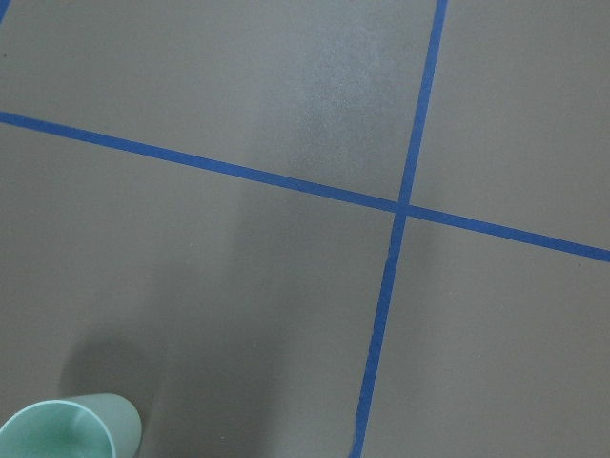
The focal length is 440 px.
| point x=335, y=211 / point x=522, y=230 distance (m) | 0.165 |
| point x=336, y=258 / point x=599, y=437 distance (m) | 0.258 |
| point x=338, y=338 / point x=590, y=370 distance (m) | 0.212 |
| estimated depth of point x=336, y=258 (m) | 0.374 |
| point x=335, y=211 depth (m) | 0.382 |
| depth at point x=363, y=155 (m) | 0.393 |
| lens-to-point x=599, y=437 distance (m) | 0.354 |
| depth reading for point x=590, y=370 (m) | 0.364 |
